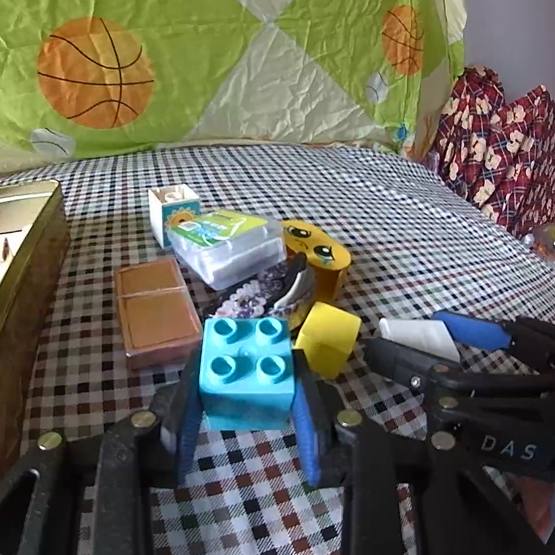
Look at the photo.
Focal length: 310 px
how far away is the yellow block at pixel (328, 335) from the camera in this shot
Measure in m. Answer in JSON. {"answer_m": 0.154}
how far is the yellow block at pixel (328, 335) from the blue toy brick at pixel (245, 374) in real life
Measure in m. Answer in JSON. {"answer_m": 0.070}
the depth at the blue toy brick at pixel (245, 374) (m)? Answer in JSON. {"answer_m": 0.098}
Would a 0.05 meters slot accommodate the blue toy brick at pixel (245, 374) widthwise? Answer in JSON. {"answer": true}
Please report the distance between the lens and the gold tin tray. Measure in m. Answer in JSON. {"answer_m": 0.116}
